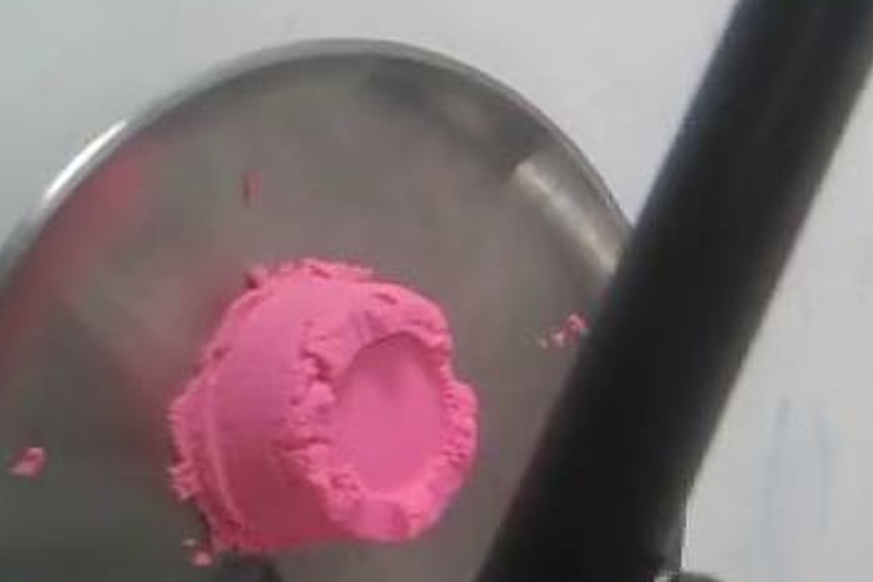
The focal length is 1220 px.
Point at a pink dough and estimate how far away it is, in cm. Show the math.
Location: (327, 421)
Endpoints: (169, 417), (471, 388)
Apparent size = √((471 - 169)² + (417 - 388)²) = 303 px
True size ≈ 8.0 cm
Depth = focal length · true size / apparent size = 1220 · 8.0 / 303 = 32.2 cm
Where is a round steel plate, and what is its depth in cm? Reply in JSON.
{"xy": [386, 160], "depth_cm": 35.9}
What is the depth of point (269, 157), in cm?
33.1
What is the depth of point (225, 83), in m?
0.325
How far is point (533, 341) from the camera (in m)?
0.403
